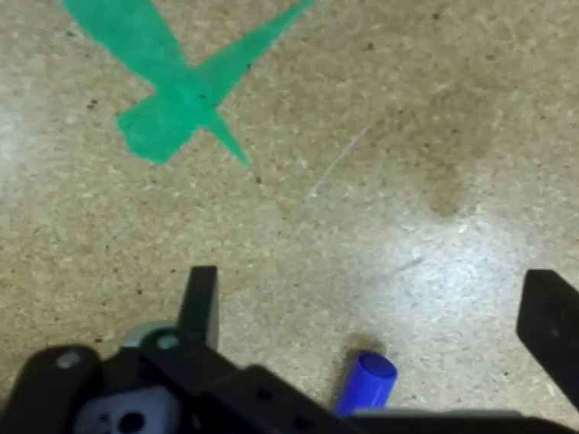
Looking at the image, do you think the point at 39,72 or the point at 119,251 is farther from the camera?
the point at 119,251

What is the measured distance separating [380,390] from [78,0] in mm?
164

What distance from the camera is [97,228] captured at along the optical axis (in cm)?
19.1

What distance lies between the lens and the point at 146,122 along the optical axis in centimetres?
17.8

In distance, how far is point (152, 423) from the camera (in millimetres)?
114

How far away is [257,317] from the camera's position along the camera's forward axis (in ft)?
0.675

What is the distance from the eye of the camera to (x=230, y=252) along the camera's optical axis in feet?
0.642

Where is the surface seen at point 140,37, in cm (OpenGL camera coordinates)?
(-4.5, 5.5, -16.9)

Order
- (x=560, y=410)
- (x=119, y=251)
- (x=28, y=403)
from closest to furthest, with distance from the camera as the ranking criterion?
1. (x=28, y=403)
2. (x=119, y=251)
3. (x=560, y=410)

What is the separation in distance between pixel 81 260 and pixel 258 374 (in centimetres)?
12.1

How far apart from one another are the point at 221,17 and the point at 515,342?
0.509 feet

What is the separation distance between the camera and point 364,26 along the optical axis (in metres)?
0.169

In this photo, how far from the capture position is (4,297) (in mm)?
201

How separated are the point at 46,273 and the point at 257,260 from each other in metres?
0.076

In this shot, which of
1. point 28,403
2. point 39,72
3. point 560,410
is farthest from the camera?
point 560,410

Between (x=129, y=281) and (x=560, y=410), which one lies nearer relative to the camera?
(x=129, y=281)

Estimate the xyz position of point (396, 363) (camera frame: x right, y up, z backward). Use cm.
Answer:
(4.1, -5.6, -21.4)

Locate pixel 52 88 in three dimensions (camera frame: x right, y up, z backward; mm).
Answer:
(-75, 41, -174)

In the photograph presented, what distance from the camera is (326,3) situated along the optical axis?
0.546 feet

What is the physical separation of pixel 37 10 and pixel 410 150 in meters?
0.123

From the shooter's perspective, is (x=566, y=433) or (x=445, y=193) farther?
(x=445, y=193)

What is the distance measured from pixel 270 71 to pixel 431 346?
11.7cm

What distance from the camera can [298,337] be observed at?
20.9 centimetres
